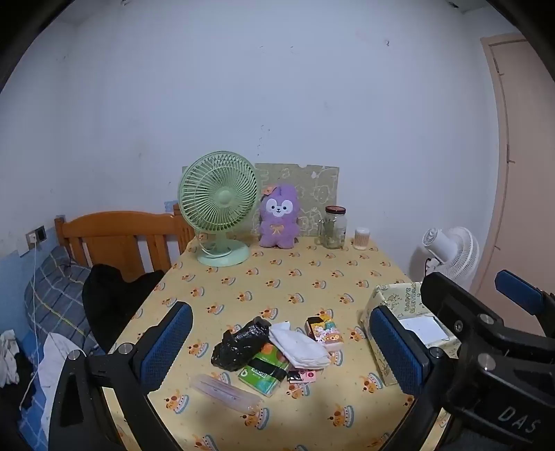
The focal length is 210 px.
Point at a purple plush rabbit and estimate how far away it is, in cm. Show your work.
Position in the image: (280, 209)
Endpoints: (279, 185), (279, 247)
Apparent size = 247 - 185 = 62 px
Real size ≈ 22.2 cm
Distance from the camera = focal length × real size / apparent size = 210 × 22.2 / 62 = 75.2 cm
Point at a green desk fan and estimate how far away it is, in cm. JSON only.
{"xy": [218, 187], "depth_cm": 48.9}
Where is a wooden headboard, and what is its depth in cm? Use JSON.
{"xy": [108, 233], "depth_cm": 76.6}
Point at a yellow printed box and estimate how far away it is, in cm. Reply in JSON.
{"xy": [401, 298], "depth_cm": 34.9}
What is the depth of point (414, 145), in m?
0.707
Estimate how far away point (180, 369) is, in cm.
27.5
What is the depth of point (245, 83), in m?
0.610
